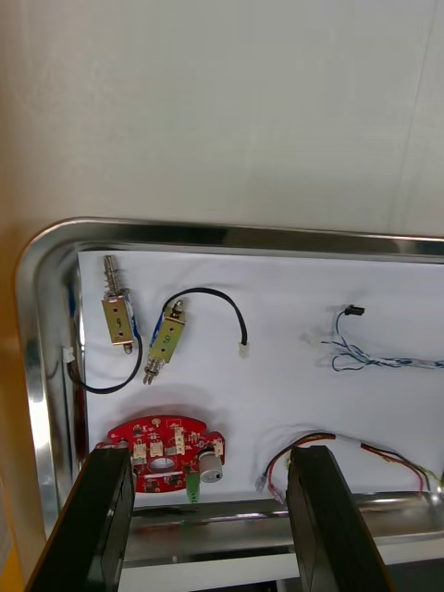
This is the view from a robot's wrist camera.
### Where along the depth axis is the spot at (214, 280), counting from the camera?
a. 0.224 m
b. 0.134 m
a.

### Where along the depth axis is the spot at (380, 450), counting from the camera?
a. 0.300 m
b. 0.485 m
a.

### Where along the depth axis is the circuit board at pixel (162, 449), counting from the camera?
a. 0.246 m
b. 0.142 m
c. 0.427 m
a.

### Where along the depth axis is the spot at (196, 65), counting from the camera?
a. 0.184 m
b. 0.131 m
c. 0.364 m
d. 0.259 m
a.

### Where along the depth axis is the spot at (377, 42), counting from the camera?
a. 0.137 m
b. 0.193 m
b.

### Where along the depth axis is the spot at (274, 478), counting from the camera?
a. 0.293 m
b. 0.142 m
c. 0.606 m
a.

